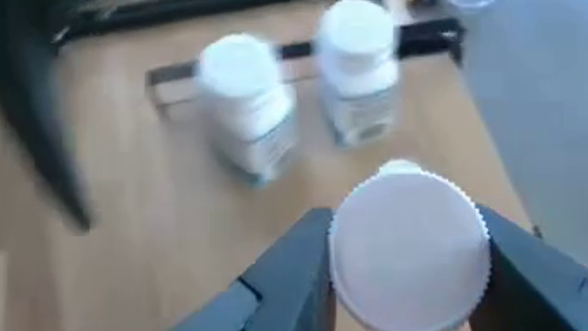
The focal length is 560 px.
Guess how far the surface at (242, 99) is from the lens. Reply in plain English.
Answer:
Approximately 0.273m.
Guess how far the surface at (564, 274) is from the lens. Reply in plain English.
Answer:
Approximately 0.073m.
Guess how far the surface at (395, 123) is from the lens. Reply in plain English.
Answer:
Approximately 0.352m.
